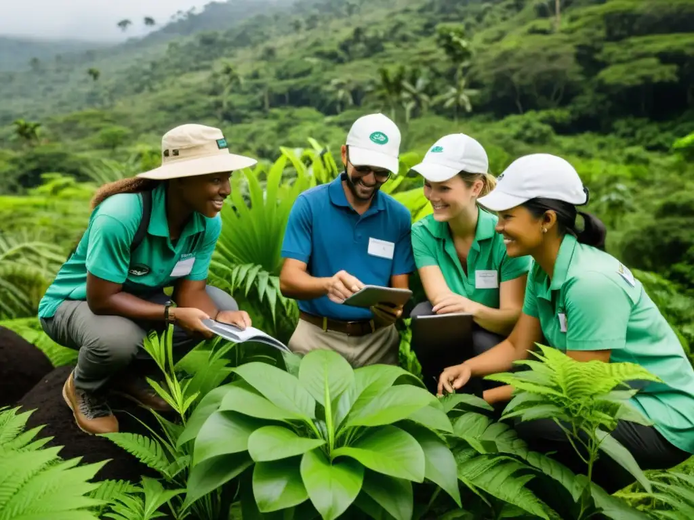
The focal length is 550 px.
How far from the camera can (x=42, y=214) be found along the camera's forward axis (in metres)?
11.0

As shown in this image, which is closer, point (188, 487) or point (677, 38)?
point (188, 487)

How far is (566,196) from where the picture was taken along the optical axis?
2.07 m

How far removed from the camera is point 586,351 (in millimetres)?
1954

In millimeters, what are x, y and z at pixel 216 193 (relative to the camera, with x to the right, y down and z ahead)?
(-594, -301, 2496)

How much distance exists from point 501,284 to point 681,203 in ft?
27.2

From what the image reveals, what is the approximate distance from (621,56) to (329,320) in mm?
48221

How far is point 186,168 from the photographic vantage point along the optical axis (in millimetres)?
2418

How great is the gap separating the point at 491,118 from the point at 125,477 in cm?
4994

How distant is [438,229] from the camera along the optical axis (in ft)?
9.18

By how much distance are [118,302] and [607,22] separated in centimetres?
5486

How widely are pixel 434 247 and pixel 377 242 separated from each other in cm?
30

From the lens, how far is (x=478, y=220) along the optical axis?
277 cm

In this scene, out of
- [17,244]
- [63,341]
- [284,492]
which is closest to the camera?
[284,492]

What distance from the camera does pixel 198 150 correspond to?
251cm

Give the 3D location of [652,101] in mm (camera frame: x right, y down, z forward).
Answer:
(21821, -11310, 39188)

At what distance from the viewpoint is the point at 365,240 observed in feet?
9.62

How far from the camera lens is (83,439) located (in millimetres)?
2496

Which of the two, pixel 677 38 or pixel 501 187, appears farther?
pixel 677 38

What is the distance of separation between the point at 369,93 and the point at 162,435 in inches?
2305

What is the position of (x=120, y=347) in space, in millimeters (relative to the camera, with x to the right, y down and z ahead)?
(-993, 382, 2402)

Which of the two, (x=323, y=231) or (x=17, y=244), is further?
(x=17, y=244)

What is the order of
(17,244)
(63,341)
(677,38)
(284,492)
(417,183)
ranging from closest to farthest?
1. (284,492)
2. (63,341)
3. (417,183)
4. (17,244)
5. (677,38)
